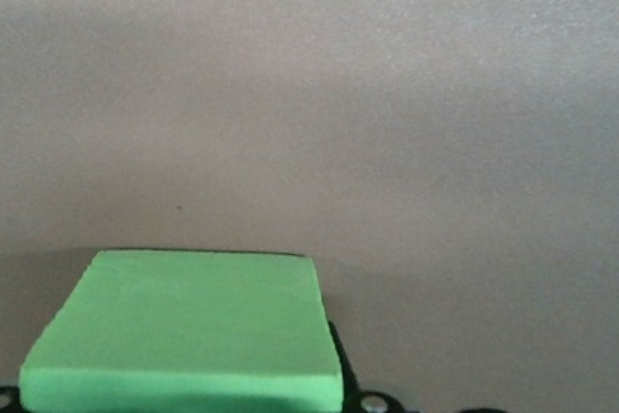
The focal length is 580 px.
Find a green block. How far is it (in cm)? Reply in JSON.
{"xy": [182, 379], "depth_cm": 10.4}
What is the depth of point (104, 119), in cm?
15.4
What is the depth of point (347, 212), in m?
0.16
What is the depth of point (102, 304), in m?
0.13
